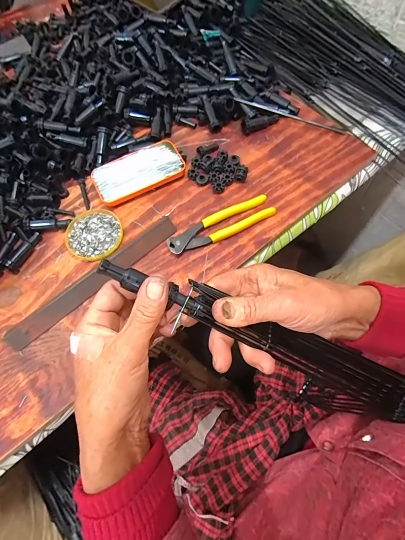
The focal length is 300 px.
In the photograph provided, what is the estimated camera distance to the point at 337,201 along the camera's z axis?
0.491 m

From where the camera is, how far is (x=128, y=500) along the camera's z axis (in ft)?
0.676

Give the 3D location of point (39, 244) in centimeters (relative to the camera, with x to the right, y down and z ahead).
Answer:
(-25.1, -3.9, 45.9)

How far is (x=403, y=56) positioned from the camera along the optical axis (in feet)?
1.781

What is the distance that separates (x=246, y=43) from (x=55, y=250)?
1.869 ft

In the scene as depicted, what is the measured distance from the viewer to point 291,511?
0.345 meters

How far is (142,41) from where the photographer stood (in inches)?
22.71

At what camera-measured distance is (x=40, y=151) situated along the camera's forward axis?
0.484 metres

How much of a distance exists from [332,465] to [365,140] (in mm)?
501

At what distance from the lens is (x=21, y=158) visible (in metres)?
0.490

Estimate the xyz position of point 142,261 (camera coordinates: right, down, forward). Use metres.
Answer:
(-0.087, -0.012, 0.432)

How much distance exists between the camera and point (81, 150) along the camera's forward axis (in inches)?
19.98

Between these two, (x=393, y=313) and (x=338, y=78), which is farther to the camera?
(x=338, y=78)

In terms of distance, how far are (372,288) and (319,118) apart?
0.379 metres

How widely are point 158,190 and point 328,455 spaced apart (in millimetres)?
428

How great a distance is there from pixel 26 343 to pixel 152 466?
0.257 meters

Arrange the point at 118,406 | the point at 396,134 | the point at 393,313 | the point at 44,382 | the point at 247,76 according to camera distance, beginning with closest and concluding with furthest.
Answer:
the point at 118,406 < the point at 393,313 < the point at 44,382 < the point at 396,134 < the point at 247,76

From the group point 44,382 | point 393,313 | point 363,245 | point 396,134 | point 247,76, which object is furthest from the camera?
point 363,245

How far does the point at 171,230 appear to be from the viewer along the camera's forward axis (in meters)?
0.445

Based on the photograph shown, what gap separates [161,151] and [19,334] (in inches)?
13.65

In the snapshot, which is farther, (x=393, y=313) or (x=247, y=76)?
(x=247, y=76)

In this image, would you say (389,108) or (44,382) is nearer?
(44,382)

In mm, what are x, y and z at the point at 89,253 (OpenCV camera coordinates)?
(-165, -25, 438)
